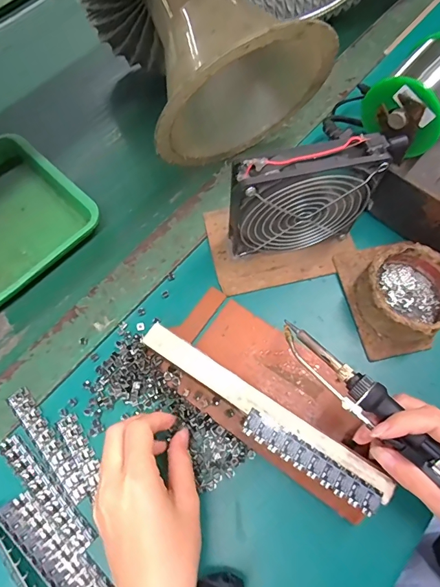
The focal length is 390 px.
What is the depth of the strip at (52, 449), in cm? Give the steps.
Endpoints: (18, 390), (92, 498)
Actual size ~ 11.1 cm
Size in the image = sqrt((92 - 18)**2 + (498 - 390)**2) = 131 px
Distance = focal length * actual size / size in the image = 390 * 11.1 / 131 = 33.0 cm
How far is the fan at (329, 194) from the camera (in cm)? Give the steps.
Endpoints: (230, 193), (404, 151)
Actual size ~ 15.7 cm
Size in the image = sqrt((404 - 230)**2 + (193 - 151)**2) = 179 px
Distance = focal length * actual size / size in the image = 390 * 15.7 / 179 = 34.2 cm
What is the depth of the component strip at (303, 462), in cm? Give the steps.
Endpoints: (245, 418), (379, 508)
Actual size ~ 11.9 cm
Size in the image = sqrt((379 - 245)**2 + (508 - 418)**2) = 161 px
Distance = focal length * actual size / size in the image = 390 * 11.9 / 161 = 28.8 cm
